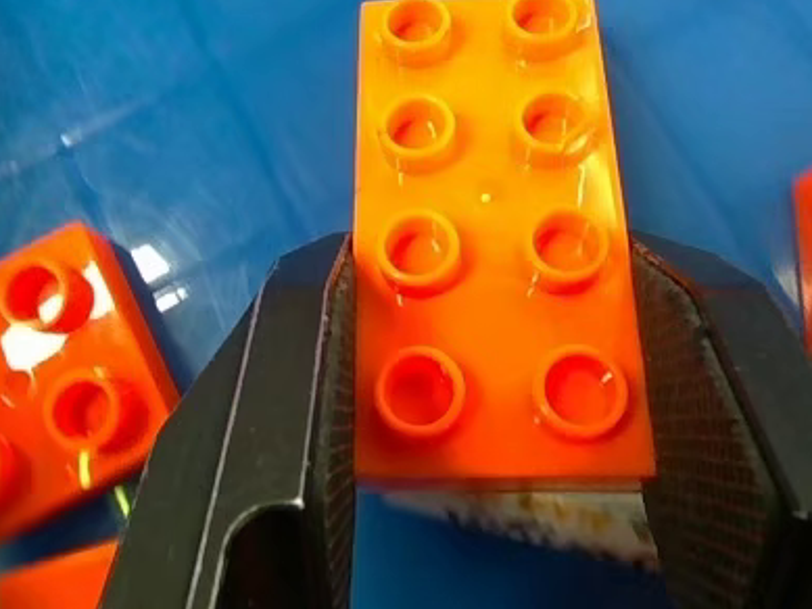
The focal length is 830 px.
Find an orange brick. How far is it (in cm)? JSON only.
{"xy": [497, 334], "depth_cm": 8.8}
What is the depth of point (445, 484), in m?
0.085
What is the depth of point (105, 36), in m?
0.131
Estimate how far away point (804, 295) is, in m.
0.107
